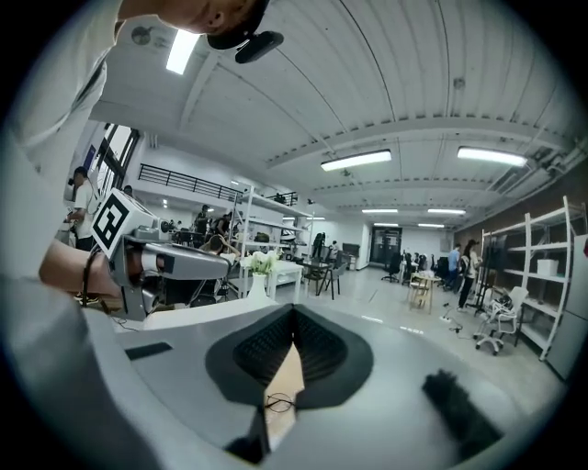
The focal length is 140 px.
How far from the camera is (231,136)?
6.808 ft

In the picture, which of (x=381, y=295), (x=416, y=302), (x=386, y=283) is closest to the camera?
(x=416, y=302)

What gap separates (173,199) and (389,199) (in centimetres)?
835.6

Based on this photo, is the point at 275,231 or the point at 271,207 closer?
the point at 271,207

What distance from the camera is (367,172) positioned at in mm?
2844

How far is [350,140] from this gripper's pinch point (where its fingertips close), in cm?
240.3

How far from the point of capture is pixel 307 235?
413.0 cm

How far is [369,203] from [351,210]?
0.755m

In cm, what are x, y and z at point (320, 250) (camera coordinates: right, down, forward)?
(81.7, 49.5, 497.4)

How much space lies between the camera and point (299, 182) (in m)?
3.940

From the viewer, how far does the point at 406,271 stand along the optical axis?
13.179ft

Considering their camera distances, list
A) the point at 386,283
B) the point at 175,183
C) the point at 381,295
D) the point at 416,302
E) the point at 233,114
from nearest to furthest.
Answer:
the point at 233,114 → the point at 416,302 → the point at 381,295 → the point at 386,283 → the point at 175,183

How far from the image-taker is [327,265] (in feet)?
10.253

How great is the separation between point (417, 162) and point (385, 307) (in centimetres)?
298.9

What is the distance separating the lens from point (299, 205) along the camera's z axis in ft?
13.920

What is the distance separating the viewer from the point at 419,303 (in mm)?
2301

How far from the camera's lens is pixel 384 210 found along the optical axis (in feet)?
13.420

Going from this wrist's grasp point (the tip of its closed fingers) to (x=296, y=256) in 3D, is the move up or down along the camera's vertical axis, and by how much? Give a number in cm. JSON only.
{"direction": "down", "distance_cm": 45.7}

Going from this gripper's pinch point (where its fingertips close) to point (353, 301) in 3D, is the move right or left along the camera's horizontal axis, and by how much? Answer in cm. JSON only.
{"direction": "right", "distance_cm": 118.4}

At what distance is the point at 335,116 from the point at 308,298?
321.7 cm

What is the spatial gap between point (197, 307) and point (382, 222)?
250.38 inches

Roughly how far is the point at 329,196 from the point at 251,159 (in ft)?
9.384

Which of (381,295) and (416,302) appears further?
(381,295)

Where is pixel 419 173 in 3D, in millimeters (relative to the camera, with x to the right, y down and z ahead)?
(2675, -1404, 2289)

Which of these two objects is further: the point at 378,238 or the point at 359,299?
the point at 378,238

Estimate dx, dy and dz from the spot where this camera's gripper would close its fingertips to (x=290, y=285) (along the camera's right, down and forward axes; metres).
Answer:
(-0.169, 1.182, 3.225)

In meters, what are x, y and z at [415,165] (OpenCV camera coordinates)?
(2.398, -1.447, 2.112)
